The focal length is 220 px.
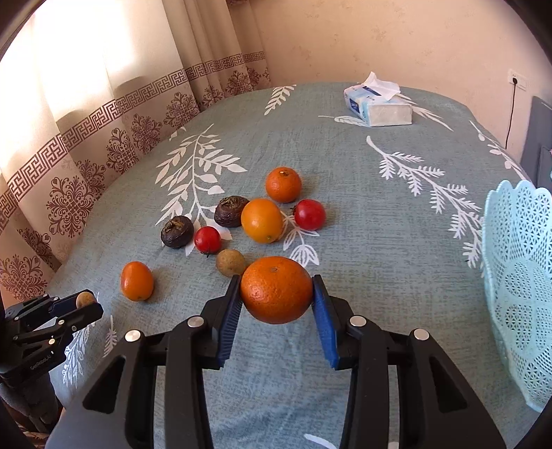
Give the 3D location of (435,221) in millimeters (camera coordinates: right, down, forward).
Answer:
(158, -3, 171)

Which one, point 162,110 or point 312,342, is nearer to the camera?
point 312,342

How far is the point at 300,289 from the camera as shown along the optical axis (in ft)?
0.345

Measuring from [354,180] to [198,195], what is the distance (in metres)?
0.204

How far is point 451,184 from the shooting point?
198 mm

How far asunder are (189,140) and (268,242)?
357mm

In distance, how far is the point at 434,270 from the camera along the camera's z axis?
0.140 metres

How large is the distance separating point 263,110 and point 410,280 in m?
0.471

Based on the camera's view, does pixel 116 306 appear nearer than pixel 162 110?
Yes

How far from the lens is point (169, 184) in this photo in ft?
1.078

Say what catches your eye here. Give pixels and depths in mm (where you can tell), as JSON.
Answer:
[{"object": "pale blue lattice basket", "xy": [522, 278]}, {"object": "tissue box", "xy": [378, 106], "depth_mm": 291}]

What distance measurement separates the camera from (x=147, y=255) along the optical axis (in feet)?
0.719

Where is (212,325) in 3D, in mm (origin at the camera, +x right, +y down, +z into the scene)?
(-26, 40, 77)

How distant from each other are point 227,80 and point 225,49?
143mm

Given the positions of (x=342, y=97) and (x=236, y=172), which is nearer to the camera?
(x=236, y=172)

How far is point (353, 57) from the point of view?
0.800m

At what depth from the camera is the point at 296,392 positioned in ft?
0.347

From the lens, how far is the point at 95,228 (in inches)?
10.71
